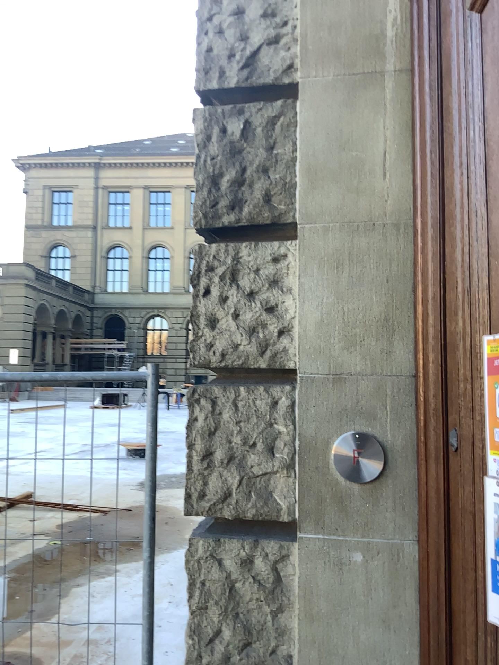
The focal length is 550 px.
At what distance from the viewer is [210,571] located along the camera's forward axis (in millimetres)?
1856

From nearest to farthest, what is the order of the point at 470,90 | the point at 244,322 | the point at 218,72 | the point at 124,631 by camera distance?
the point at 470,90, the point at 244,322, the point at 218,72, the point at 124,631

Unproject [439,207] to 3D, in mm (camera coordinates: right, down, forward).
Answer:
(543, -335, 1572)

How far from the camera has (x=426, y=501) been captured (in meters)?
1.60

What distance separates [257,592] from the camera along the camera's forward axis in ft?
6.02

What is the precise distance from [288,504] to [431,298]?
822mm

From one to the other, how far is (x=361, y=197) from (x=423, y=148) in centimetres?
25

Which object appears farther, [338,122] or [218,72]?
[218,72]

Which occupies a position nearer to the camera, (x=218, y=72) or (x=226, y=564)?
(x=226, y=564)

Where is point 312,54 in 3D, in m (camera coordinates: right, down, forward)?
(0.22, -0.94, 1.92)

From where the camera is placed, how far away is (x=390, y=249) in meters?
1.81

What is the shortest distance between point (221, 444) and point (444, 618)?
0.83 metres

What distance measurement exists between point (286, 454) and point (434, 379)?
56 cm

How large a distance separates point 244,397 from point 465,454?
0.77m

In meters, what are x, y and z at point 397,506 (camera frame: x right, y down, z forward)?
(0.47, 0.57, 1.73)

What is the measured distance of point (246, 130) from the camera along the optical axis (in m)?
2.00

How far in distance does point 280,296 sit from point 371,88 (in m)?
0.76

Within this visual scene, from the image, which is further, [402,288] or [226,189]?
[226,189]

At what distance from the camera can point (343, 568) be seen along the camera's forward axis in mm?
1737

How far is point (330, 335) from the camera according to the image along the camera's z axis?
181 centimetres

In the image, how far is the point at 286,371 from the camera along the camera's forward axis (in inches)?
74.4

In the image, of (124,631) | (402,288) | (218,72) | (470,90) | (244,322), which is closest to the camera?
(470,90)

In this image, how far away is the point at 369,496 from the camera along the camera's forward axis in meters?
1.74
